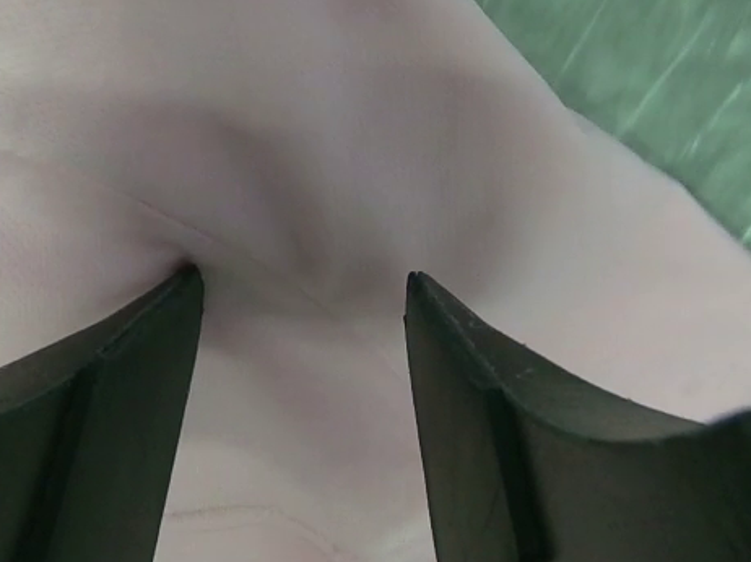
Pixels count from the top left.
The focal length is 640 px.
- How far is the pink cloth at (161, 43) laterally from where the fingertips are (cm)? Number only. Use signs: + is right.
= -2.6
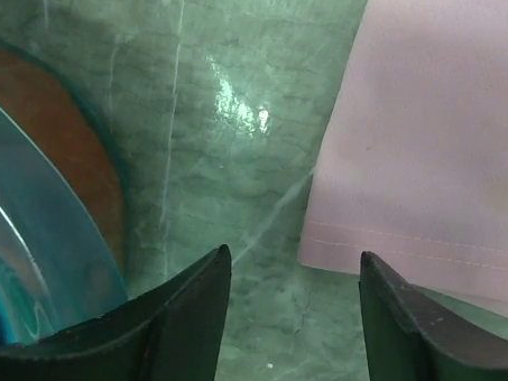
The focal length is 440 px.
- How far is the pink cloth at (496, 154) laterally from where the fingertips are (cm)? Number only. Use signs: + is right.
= 6.8
